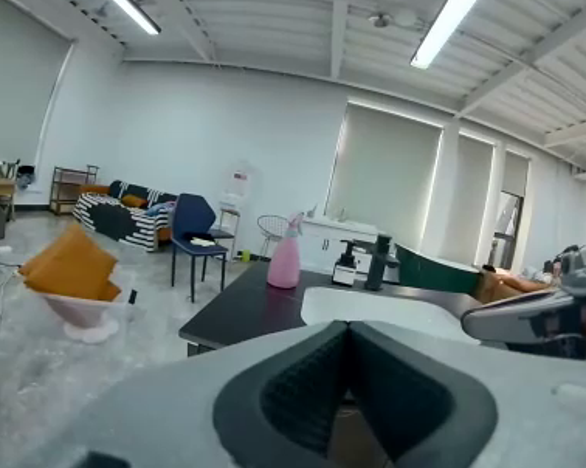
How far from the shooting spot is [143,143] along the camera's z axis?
3515 mm

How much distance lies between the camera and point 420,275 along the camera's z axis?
256.1cm

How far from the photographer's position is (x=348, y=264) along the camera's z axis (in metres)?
0.736

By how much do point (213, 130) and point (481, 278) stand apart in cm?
441.7

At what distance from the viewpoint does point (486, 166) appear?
2.899m

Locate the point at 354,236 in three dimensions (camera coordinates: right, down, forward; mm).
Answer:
(719, 34, 2706)

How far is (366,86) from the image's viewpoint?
2773 millimetres

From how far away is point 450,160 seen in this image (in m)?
2.945

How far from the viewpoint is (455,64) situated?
1.887 metres

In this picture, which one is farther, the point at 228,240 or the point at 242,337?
the point at 228,240

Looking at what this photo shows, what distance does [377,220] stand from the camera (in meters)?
3.250

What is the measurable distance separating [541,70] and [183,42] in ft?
15.605

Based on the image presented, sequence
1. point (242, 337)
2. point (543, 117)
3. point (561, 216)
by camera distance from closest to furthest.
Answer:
1. point (242, 337)
2. point (543, 117)
3. point (561, 216)

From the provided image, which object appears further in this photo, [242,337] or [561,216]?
[561,216]

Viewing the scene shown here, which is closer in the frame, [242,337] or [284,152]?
[242,337]

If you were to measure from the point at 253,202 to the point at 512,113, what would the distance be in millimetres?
4165

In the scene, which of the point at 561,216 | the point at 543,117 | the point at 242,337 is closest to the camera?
the point at 242,337

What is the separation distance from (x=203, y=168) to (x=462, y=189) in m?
4.027

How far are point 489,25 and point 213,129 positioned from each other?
3.698m

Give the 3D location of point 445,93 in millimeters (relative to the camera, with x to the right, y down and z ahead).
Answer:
(2152, -2052, 2550)

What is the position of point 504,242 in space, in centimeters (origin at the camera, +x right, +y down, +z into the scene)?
(373.2, 25.2, 312.8)

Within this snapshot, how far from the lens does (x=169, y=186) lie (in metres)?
3.508

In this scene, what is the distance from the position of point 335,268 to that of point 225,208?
2604 mm
